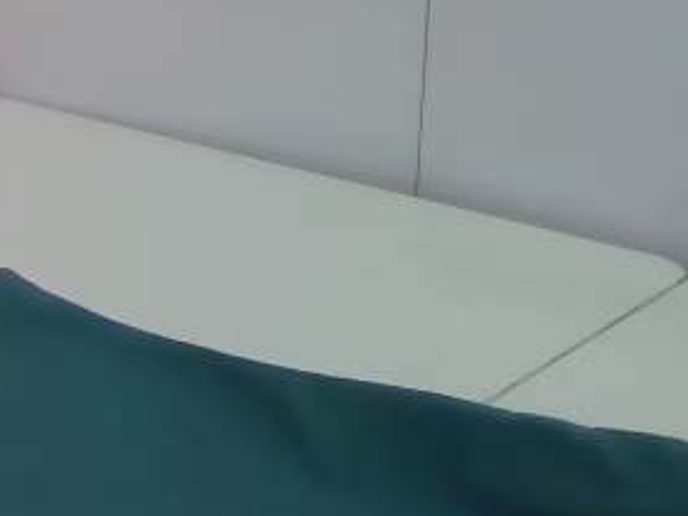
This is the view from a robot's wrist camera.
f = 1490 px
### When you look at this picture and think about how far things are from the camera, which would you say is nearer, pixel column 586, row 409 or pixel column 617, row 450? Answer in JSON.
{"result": "pixel column 617, row 450"}

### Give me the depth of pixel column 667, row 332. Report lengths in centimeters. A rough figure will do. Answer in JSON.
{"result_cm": 75}

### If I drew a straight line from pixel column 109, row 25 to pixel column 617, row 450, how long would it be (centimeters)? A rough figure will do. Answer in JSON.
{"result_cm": 63}

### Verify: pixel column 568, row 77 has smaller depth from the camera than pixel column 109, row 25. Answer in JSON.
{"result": true}

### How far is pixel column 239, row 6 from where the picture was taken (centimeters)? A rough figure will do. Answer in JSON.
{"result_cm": 101}

